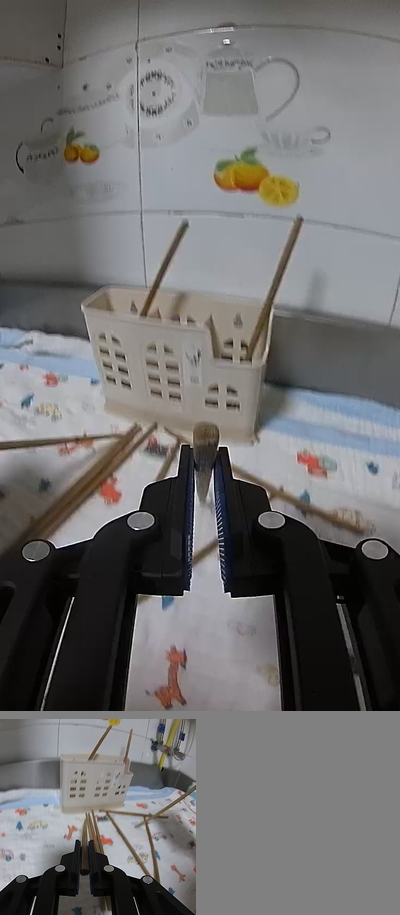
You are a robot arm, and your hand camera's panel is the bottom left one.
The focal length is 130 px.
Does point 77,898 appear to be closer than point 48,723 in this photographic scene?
Yes

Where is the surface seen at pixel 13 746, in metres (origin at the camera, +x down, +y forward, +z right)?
(-0.206, 0.260, -0.240)

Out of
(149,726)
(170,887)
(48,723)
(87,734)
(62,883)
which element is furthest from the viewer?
(149,726)

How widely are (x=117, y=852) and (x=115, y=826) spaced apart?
7.7 cm

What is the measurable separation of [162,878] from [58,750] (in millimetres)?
433

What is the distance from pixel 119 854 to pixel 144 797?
292mm

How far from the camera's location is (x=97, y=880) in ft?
0.227

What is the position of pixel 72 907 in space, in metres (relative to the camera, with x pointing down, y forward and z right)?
(0.141, 0.157, -0.036)

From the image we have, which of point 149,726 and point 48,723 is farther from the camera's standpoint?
point 149,726

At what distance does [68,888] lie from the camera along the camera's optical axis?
0.062m

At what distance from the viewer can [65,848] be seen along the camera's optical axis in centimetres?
24.1

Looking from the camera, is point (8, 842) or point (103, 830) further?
point (103, 830)

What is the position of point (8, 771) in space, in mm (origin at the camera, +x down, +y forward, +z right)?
(-131, 277, -255)

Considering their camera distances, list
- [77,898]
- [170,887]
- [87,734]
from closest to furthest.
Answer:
[77,898]
[170,887]
[87,734]

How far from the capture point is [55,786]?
1.220 ft

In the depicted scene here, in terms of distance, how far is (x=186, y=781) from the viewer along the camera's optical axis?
536mm

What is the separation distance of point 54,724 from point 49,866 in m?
0.362

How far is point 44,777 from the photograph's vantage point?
33.9 cm

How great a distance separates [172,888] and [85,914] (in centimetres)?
17.8

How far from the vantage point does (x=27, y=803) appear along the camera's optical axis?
1.051 ft

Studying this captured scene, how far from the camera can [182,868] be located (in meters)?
0.238

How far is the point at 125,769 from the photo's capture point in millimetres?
345

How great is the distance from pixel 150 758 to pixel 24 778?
1.629 ft
